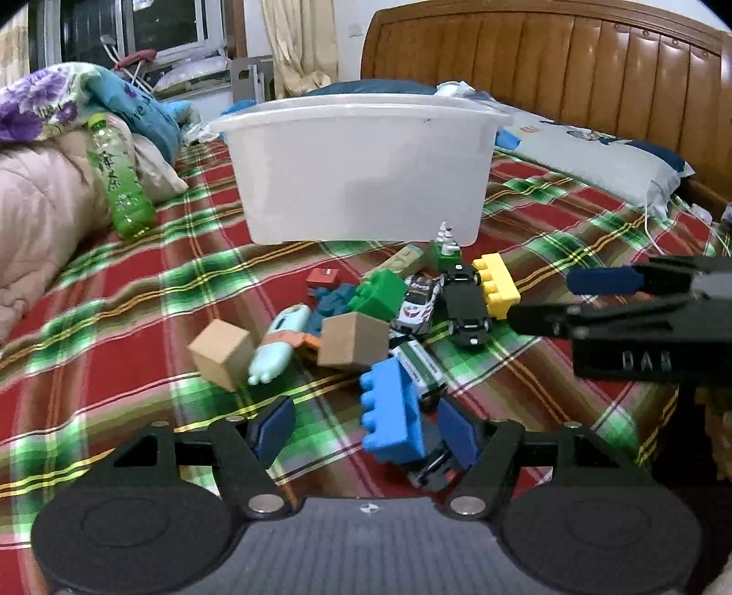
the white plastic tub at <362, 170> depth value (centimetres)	27
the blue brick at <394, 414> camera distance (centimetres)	14
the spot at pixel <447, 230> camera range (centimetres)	27
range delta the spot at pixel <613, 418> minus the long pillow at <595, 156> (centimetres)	-32
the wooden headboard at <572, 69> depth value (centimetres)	63
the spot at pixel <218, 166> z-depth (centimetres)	62
